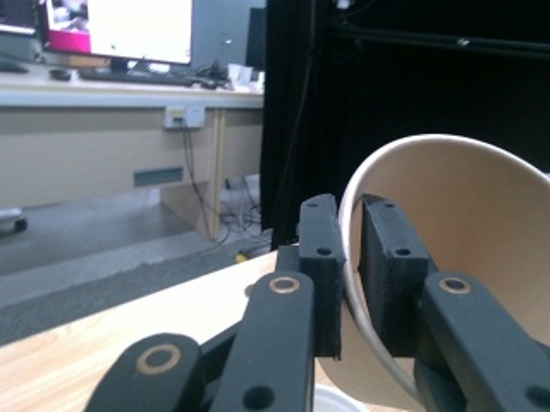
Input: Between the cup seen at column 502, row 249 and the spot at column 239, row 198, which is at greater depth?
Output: The spot at column 239, row 198
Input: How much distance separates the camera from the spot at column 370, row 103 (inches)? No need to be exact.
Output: 59 inches
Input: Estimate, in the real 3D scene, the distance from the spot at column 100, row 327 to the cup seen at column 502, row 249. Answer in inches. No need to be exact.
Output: 19 inches
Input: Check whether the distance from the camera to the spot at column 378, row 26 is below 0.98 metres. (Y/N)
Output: N
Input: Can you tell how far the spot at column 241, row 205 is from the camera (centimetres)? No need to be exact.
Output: 236 centimetres
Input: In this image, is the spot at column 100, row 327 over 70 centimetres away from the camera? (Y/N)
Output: N
